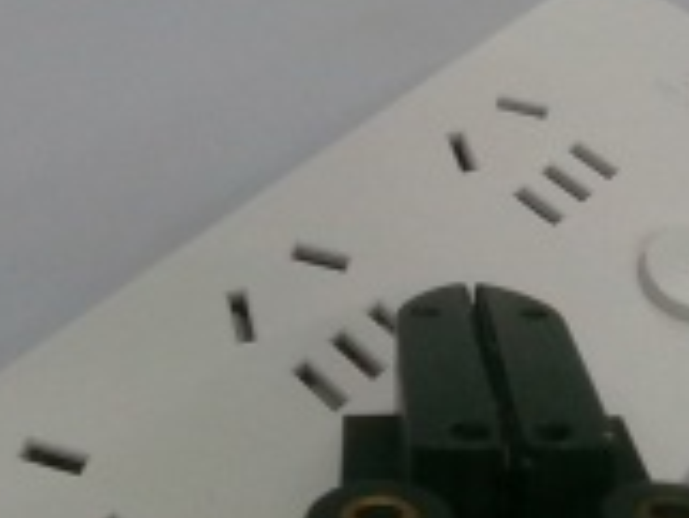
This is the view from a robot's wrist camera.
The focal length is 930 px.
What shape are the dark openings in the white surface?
They are narrow rectangular slots.
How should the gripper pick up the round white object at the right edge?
Open the jaws and grasp its sides.
Is it the surface at x=472, y=413 or the surface at x=519, y=233 that's closer to the camera?
the surface at x=472, y=413
What distance is there between the point at x=177, y=425 and the surface at x=207, y=370? Give it in centimeters.
0.8cm
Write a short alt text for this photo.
Black gripper over a white slotted surface.
For this image, is the camera closer to the surface at x=57, y=477 or not, when compared with the surface at x=682, y=156?
yes
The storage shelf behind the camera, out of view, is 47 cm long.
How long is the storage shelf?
The storage shelf is 47 cm long.
does the point at x=177, y=425 exceed 20cm in distance from the camera
no
